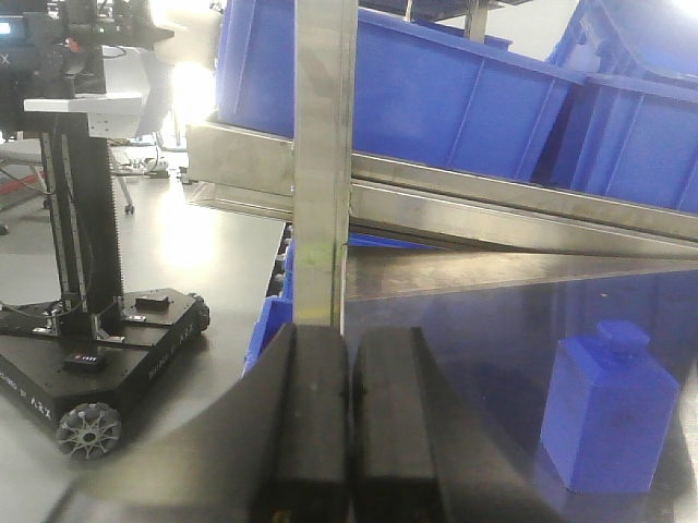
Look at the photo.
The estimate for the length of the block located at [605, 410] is 9 centimetres.
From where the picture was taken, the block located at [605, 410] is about 26 centimetres away.
